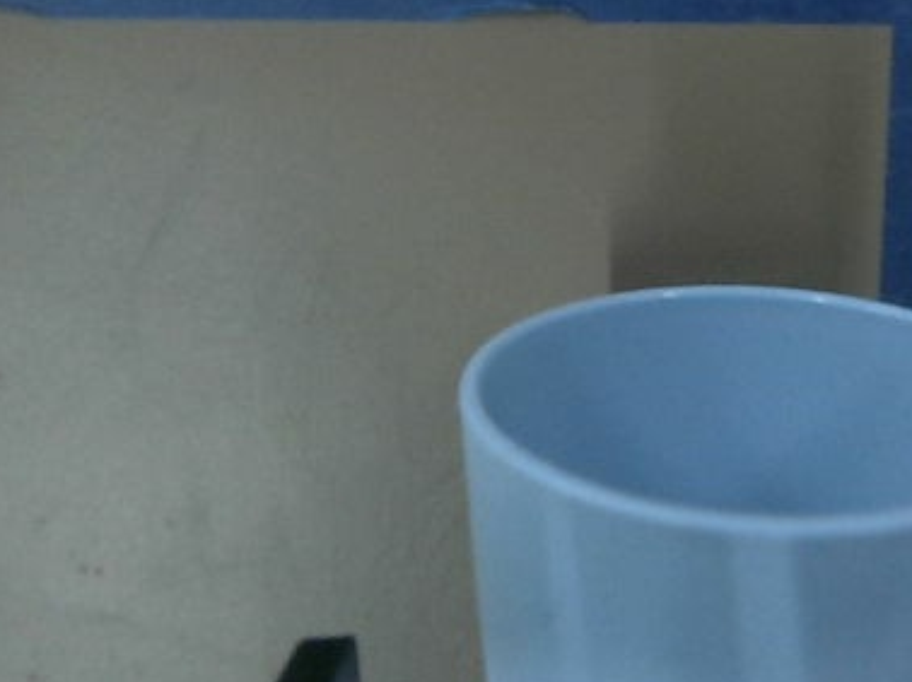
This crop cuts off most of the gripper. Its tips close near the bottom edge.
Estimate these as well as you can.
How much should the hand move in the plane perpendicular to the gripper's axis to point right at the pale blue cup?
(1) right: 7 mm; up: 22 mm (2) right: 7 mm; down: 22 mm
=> (1) right: 7 mm; up: 22 mm
